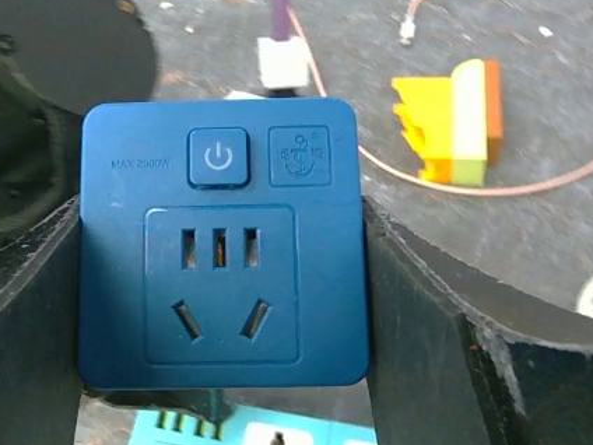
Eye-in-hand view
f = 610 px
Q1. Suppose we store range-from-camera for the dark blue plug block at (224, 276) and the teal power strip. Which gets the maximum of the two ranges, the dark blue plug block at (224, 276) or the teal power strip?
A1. The teal power strip

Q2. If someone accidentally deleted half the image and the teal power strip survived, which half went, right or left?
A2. Right

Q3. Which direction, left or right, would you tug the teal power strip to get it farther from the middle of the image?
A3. Left

